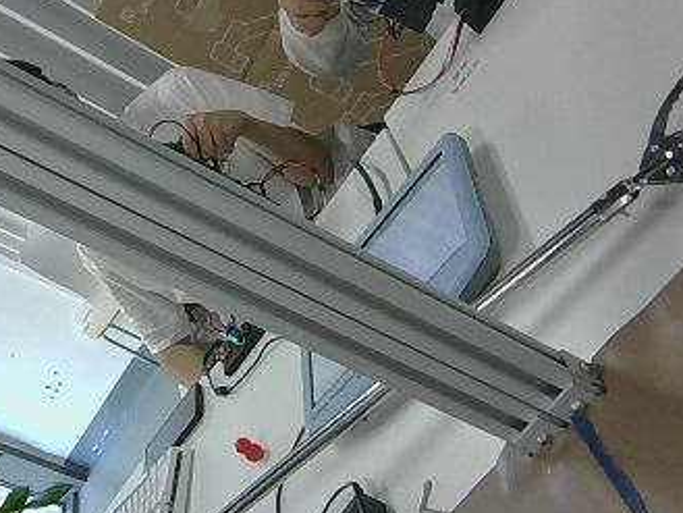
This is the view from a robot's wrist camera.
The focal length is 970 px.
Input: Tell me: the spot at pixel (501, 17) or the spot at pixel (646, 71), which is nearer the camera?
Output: the spot at pixel (646, 71)
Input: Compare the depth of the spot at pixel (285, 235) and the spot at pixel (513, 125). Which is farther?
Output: the spot at pixel (513, 125)
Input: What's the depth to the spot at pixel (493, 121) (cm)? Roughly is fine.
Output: 103 centimetres
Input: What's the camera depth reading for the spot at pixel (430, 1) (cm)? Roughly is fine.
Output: 116 centimetres
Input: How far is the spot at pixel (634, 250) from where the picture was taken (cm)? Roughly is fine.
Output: 76 centimetres
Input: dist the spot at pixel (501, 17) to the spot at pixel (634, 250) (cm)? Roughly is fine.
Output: 45 centimetres
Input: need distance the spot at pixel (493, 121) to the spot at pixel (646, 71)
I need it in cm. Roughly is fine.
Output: 21 centimetres
